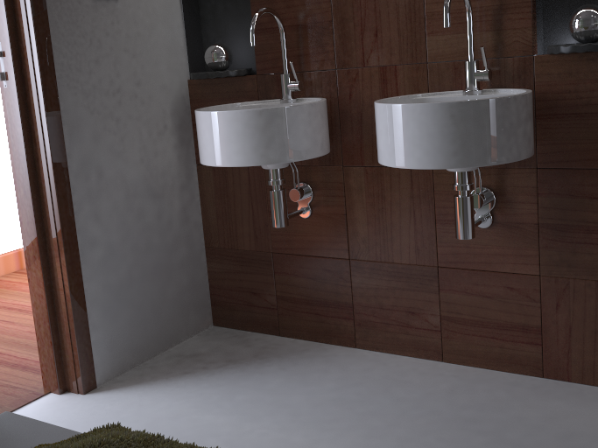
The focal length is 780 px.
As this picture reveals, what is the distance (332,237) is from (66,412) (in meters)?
1.01

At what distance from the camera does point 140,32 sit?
261 cm

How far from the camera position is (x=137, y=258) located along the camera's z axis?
2.66 meters

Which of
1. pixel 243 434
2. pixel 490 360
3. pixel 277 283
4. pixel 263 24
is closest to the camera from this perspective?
pixel 243 434

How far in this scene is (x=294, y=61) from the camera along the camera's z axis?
257cm

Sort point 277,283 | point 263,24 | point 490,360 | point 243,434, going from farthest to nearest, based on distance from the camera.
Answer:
1. point 277,283
2. point 263,24
3. point 490,360
4. point 243,434

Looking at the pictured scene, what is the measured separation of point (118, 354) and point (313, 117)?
1.04 meters

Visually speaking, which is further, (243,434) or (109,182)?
(109,182)

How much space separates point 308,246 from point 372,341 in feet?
1.28

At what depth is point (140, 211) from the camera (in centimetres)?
266

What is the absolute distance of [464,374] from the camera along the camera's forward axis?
7.97 feet

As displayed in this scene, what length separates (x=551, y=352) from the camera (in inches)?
91.5

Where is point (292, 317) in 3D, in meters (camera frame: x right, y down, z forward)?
(-0.02, 0.33, 2.81)

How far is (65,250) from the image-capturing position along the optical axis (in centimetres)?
239

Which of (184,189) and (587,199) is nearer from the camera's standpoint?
(587,199)

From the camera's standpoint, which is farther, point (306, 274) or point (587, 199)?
point (306, 274)

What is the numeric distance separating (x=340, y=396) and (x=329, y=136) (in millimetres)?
831

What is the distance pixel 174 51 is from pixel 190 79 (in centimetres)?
13

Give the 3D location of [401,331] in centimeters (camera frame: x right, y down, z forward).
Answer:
(34, 35, 258)

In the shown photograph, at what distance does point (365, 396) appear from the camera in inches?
91.6

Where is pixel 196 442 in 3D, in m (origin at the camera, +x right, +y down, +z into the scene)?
(-0.28, 0.59, 2.13)

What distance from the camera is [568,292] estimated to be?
88.8 inches

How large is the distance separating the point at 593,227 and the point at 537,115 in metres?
0.35
